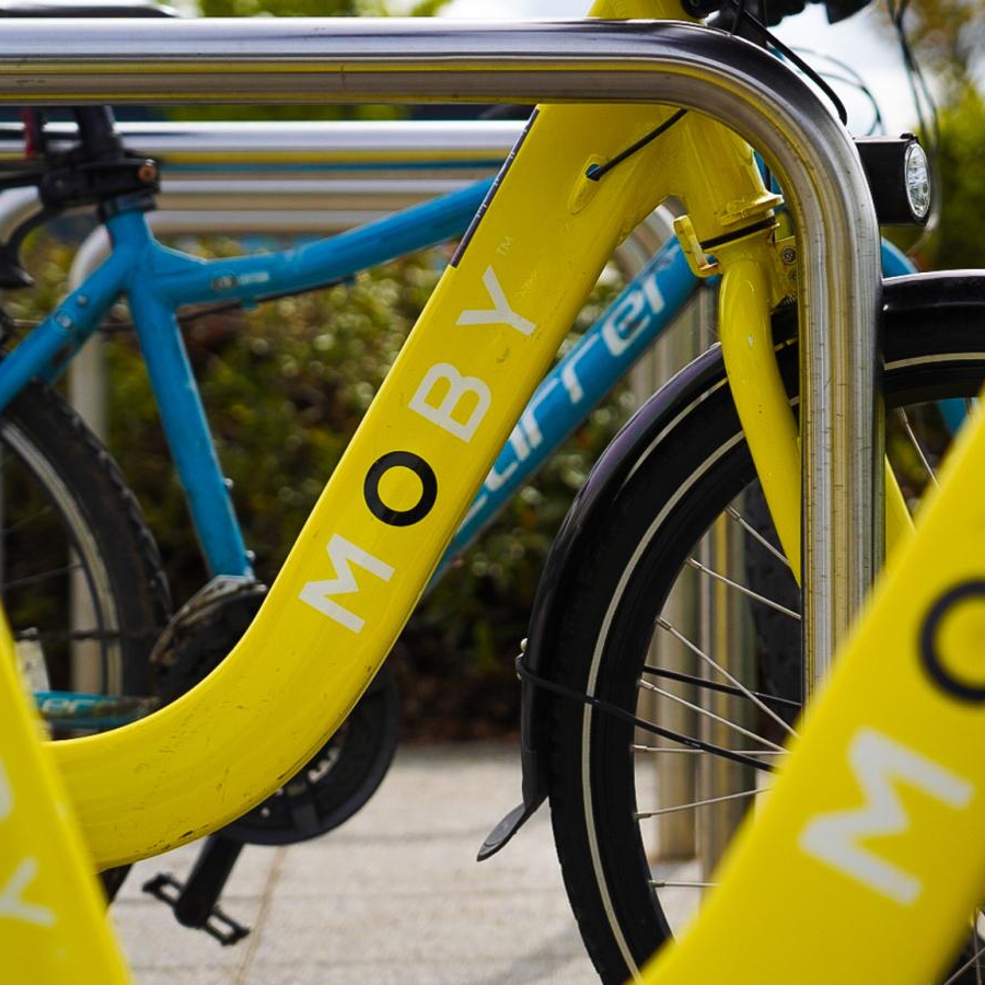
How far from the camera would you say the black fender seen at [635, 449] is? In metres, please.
1.582 m

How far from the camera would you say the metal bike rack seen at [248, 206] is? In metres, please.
2.238 m

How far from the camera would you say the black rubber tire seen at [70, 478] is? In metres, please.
2.081 m

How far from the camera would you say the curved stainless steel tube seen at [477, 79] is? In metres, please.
1.421 m

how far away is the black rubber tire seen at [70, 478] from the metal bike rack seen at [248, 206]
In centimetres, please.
33.2 cm

